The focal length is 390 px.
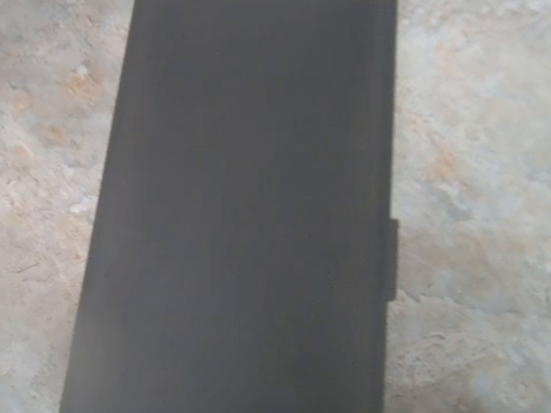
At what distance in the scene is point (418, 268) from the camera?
0.120 metres

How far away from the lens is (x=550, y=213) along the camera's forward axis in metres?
0.128

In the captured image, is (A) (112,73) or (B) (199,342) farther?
(A) (112,73)

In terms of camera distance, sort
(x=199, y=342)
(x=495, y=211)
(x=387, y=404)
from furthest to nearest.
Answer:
(x=495, y=211)
(x=387, y=404)
(x=199, y=342)

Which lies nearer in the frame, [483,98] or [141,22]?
[141,22]

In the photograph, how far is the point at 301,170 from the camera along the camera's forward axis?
0.102 m

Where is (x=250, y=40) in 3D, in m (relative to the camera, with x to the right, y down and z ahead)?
(-0.008, -0.043, 0.114)

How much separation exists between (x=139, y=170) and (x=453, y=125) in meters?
0.095

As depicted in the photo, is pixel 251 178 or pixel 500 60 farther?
pixel 500 60

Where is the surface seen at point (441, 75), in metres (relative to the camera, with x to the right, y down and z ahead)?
(0.049, -0.037, 0.140)

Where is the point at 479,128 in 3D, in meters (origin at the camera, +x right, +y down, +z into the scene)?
(0.058, -0.020, 0.135)

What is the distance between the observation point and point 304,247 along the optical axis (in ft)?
0.310

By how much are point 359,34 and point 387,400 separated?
92 mm

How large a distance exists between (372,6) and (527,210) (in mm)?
69

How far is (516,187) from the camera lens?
0.426 feet

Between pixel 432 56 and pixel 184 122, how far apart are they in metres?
0.084

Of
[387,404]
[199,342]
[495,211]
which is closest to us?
[199,342]

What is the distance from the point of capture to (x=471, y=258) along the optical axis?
0.400 feet

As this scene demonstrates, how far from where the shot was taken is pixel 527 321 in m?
0.118

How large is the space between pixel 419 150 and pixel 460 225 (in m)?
0.024

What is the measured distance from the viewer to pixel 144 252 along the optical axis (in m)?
0.091

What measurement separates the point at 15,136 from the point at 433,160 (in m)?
0.138

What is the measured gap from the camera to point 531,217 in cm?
12.7
